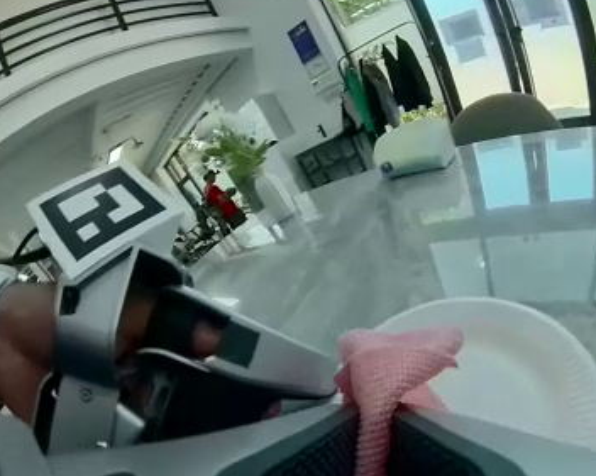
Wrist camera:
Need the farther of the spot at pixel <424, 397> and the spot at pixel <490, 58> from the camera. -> spot at pixel <490, 58>
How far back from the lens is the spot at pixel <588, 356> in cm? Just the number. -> 6.0
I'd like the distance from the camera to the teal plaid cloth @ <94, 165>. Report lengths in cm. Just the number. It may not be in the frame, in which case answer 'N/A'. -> N/A
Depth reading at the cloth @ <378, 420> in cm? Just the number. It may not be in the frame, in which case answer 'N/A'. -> 7.8
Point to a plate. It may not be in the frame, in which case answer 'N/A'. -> <537, 370>
